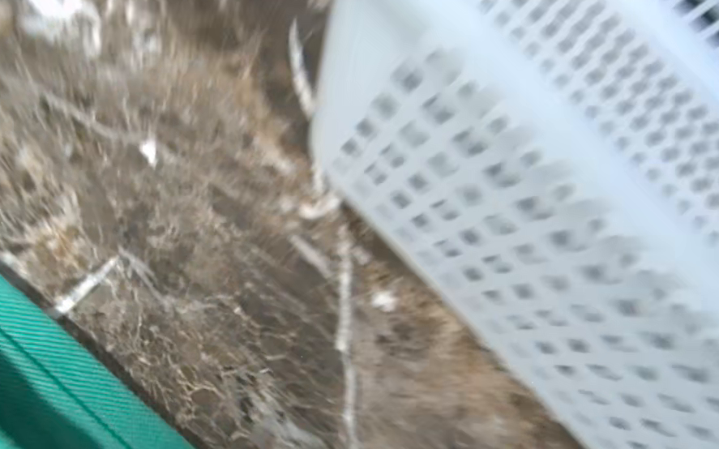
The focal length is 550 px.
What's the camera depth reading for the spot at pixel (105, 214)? 0.173m
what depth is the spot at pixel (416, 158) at 0.155m
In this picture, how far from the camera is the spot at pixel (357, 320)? 0.203m
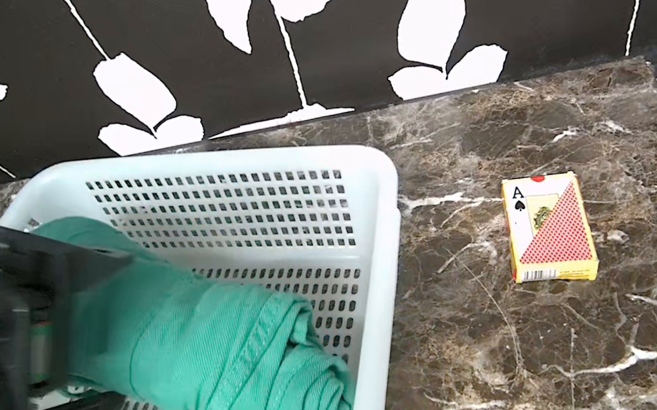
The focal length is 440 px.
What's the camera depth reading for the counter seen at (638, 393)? 0.286m
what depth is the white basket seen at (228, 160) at 0.387m
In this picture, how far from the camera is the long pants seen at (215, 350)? 0.262m
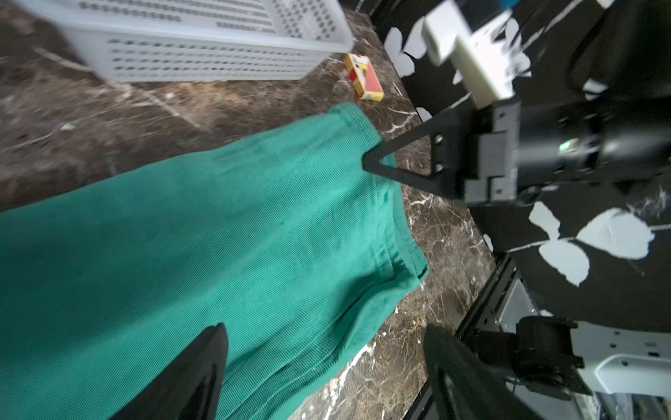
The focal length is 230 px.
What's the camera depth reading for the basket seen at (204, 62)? 0.273m
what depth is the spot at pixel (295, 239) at 0.214m
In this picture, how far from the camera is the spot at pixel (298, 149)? 0.201m
